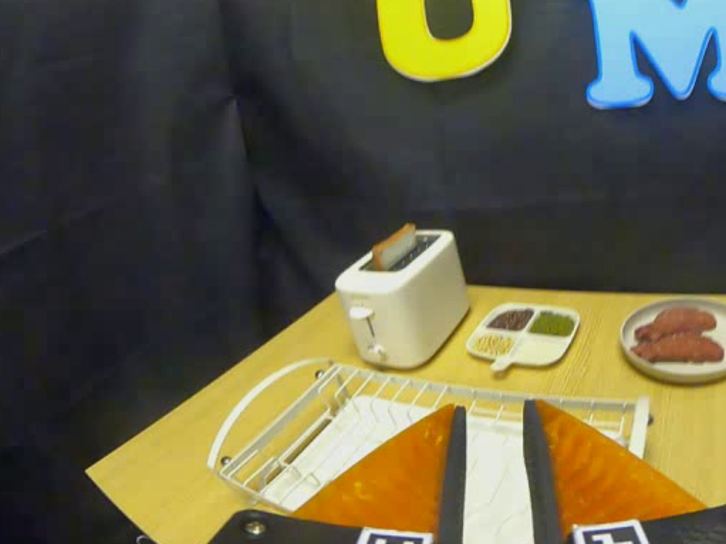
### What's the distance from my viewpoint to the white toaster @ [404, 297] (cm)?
Looks like 63.1 centimetres.

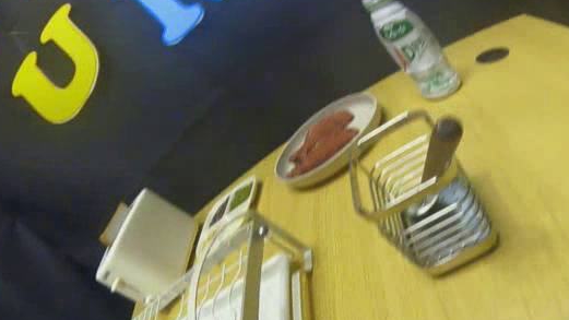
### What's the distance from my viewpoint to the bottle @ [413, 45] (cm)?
Looks like 40.7 centimetres.

